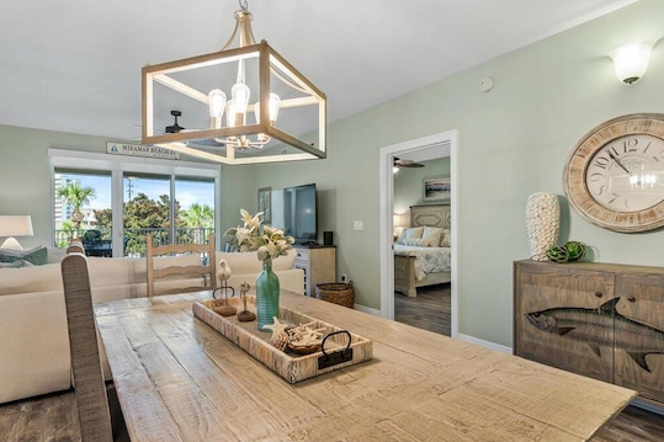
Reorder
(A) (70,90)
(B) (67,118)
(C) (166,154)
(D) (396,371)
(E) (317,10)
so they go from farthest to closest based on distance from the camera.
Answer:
1. (C) (166,154)
2. (B) (67,118)
3. (A) (70,90)
4. (E) (317,10)
5. (D) (396,371)

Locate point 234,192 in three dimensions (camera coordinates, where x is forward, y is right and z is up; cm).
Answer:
(706, -194, 56)

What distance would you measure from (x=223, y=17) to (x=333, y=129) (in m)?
2.68

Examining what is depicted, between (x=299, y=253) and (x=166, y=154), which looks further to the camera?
(x=166, y=154)

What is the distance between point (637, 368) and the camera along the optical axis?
1.92 m

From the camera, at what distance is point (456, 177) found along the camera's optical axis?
10.7 ft

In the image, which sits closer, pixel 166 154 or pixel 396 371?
pixel 396 371

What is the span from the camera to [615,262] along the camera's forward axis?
2.32 metres

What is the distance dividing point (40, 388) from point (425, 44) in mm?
3648

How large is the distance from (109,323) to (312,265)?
314 cm

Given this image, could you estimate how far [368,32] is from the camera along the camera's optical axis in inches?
101

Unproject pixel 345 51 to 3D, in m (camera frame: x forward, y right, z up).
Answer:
(2.84, 0.11, 1.37)

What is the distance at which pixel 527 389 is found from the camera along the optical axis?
97cm

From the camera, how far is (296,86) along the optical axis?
1468 millimetres

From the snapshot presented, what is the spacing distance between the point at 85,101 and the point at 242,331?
4111 mm

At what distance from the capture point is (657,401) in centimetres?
186

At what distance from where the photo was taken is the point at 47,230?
537cm

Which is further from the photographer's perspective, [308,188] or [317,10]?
[308,188]

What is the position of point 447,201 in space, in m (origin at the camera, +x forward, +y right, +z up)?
(7.00, 2.31, 0.39)

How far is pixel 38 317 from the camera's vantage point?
2268 millimetres

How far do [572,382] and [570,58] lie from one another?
2465mm

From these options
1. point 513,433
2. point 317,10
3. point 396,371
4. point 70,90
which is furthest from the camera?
point 70,90

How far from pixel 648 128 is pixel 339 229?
3.37m
